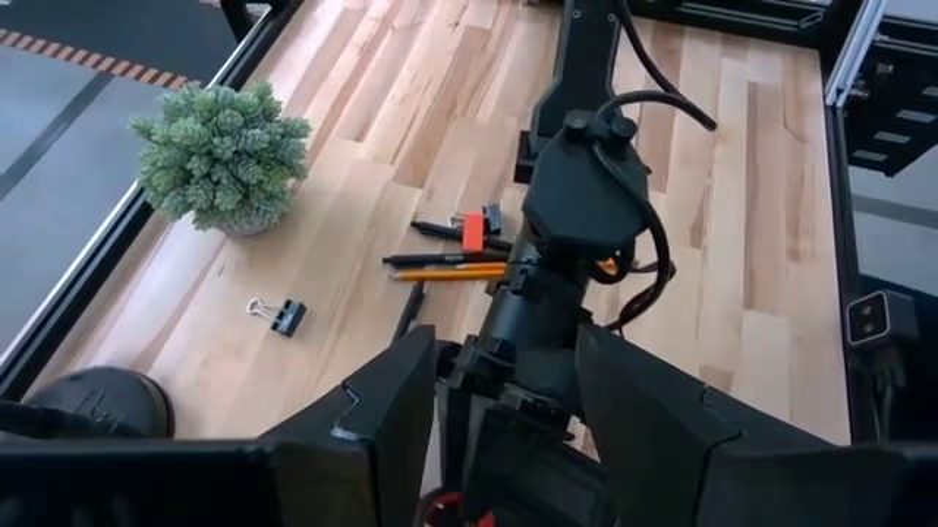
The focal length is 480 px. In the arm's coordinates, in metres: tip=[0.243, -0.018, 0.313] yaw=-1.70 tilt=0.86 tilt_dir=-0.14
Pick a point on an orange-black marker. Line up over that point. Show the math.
Orange-black marker: pixel (475, 232)
Where the gripper would land: (483, 480)
Error right in the image: about -0.005 m
Error up in the image: about 0.232 m
Image right, in the arm's axes = (cos(yaw), sin(yaw)) = (cos(-1.70), sin(-1.70)) = (-0.129, -0.992)
Image up, in the arm's axes = (-sin(yaw), cos(yaw)) = (0.992, -0.129)
Move = error right * image right + error up * image up = -0.005 * (-0.129, -0.992) + 0.232 * (0.992, -0.129) = (0.231, -0.025) m
Target = tip + move = (0.243, -0.018) + (0.231, -0.025) = (0.474, -0.043) m
Length of the move = sqrt(0.231^2 + (-0.025)^2) = 0.232 m
Lined up before the move (within 0.02 m)? 0.232 >= 0.02, so no
